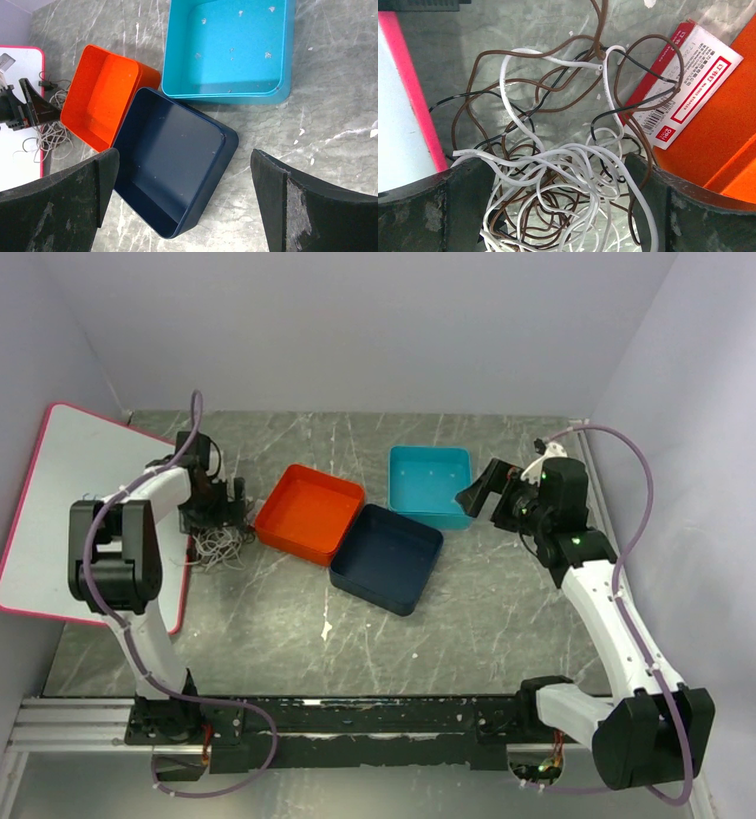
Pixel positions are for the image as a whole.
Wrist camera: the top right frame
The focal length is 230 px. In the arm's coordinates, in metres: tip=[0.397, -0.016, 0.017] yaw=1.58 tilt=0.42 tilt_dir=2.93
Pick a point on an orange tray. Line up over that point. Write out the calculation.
Orange tray: at (751, 110)
Where the gripper would land: (558, 144)
Offset right in the picture ≈ 0.093 m
Offset up in the picture ≈ 0.041 m
Picture right, in the arm's axes = (cos(yaw), sin(yaw)) = (cos(1.58), sin(1.58)) = (-0.009, 1.000)
Picture up, in the arm's axes = (-sin(yaw), cos(yaw)) = (-1.000, -0.009)
Move = offset right × picture right + offset up × picture up = 0.093 × (-0.009, 1.000) + 0.041 × (-1.000, -0.009) = (-0.042, 0.093) m
Target = tip + move = (0.397, -0.016) + (-0.042, 0.093) = (0.355, 0.077) m
Length of the move = √((-0.042)² + 0.093²) = 0.102 m
Lined up before the move (within 0.02 m)? 0.102 ≥ 0.02, so no
